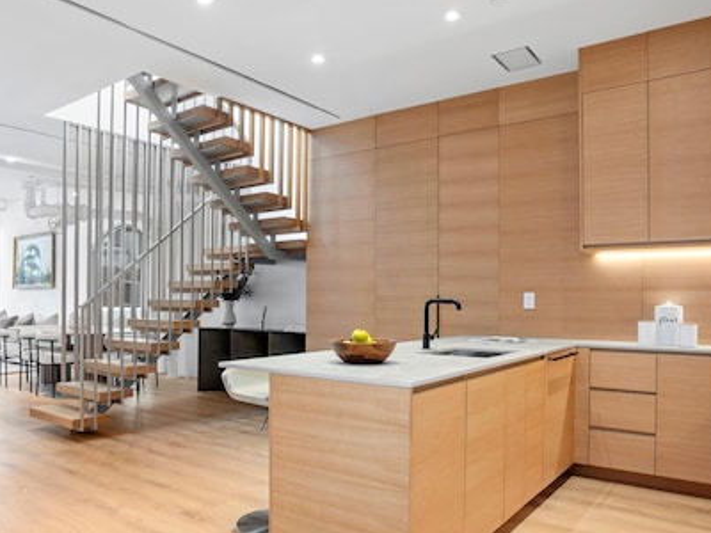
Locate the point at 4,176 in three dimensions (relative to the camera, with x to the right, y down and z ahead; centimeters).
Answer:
(-544, -138, 855)

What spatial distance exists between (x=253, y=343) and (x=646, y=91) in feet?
15.3

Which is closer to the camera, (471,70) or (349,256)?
(471,70)

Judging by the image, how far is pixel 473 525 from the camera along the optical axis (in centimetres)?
239

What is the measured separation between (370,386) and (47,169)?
7578mm

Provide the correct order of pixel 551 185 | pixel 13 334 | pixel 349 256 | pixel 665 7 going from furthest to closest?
pixel 13 334, pixel 349 256, pixel 551 185, pixel 665 7

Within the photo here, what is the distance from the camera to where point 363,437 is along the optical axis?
201 centimetres

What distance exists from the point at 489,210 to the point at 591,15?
4.93ft

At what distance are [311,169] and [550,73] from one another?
7.60 feet

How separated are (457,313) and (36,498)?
3.24m

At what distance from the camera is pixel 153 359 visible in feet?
16.6

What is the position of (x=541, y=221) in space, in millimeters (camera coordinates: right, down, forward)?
(1344, -321, 4349)

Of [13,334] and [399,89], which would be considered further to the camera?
[13,334]

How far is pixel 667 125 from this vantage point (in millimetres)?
3706

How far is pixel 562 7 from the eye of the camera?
3457 millimetres

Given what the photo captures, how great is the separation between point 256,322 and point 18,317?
19.9 feet

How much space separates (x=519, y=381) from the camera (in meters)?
2.92

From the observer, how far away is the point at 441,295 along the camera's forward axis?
4.84m

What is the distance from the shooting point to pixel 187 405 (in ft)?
19.4

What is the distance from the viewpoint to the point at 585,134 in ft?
13.0

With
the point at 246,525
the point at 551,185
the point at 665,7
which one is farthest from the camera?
the point at 551,185

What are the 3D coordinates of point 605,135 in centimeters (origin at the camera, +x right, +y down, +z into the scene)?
(159, -83, 388)

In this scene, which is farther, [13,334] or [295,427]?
[13,334]
